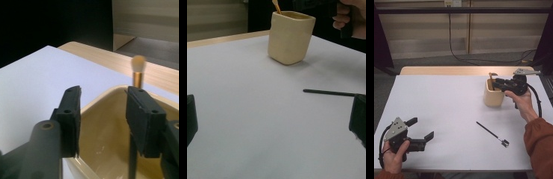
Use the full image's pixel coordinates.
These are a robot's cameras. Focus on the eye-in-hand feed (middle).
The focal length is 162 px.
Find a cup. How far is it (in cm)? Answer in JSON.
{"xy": [291, 38], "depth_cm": 35.9}
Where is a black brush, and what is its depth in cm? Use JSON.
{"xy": [332, 92], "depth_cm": 31.8}
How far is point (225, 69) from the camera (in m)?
0.35
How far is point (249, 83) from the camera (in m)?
0.32
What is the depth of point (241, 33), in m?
1.84
